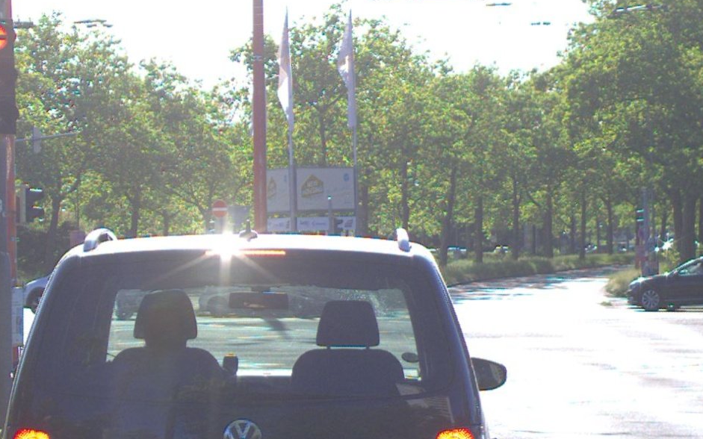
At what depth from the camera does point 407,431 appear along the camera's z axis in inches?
314

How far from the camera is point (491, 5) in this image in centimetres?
3881

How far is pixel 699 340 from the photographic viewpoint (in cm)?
4573

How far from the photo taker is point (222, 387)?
31.9 ft

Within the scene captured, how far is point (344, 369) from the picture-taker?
9.61 meters

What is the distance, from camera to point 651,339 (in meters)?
46.0

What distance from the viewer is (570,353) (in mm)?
42099

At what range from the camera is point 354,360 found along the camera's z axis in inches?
317

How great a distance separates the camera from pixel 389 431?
797cm
